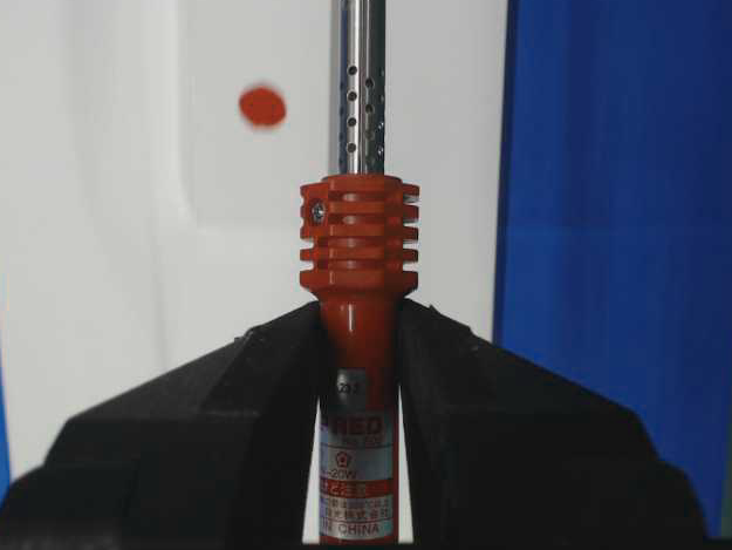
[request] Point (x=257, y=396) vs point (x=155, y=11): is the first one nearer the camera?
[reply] Yes.
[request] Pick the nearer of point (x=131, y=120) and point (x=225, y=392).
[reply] point (x=225, y=392)
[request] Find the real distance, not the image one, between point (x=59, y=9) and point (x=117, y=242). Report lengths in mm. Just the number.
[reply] 94
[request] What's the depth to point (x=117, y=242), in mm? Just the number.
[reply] 321
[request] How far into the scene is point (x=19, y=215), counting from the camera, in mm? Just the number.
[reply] 310
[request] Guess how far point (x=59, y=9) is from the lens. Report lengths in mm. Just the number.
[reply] 298
